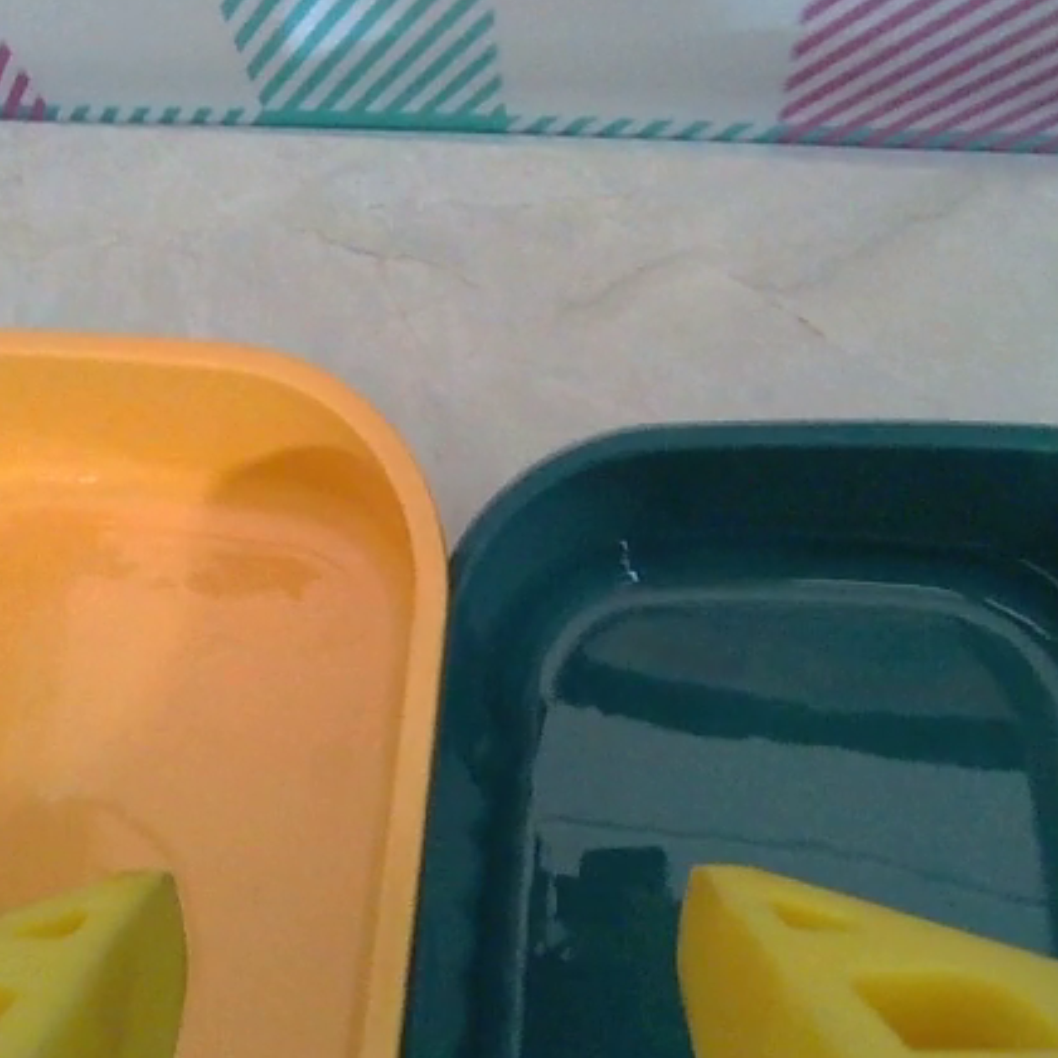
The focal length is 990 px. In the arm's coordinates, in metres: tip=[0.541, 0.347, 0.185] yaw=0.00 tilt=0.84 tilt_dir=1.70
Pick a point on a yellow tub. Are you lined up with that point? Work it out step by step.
Yellow tub: pixel (13, 618)
Spot straight below the gripper: (526, 928)
Gap right in the picture ≈ -0.141 m
Gap up in the picture ≈ 0.084 m
Picture right, in the arm's axes = (cos(yaw), sin(yaw)) = (cos(0.00), sin(0.00)) = (1.000, 0.000)
Picture up, in the arm's axes = (-sin(yaw), cos(yaw)) = (0.000, 1.000)
Move = gap right * picture right + gap up * picture up = -0.141 * (1.000, 0.000) + 0.084 * (0.000, 1.000) = (-0.141, 0.084) m
Goal = tip + move = (0.541, 0.347) + (-0.141, 0.084) = (0.400, 0.431) m
Distance to move = sqrt((-0.141)^2 + 0.084^2) = 0.164 m
Lined up (within 0.02 m)? 0.164 >= 0.02, so no
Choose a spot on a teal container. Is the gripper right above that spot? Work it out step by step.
Teal container: pixel (910, 668)
Spot straight below the gripper: (526, 928)
Gap right in the picture ≈ 0.097 m
Gap up in the picture ≈ 0.058 m
Picture right, in the arm's axes = (cos(yaw), sin(yaw)) = (cos(0.00), sin(0.00)) = (1.000, 0.000)
Picture up, in the arm's axes = (-sin(yaw), cos(yaw)) = (0.000, 1.000)
Move = gap right * picture right + gap up * picture up = 0.097 * (1.000, 0.000) + 0.058 * (0.000, 1.000) = (0.097, 0.058) m
Goal = tip + move = (0.541, 0.347) + (0.097, 0.058) = (0.638, 0.405) m
Distance to move = sqrt(0.097^2 + 0.058^2) = 0.113 m
Lined up (within 0.02 m)? 0.113 >= 0.02, so no
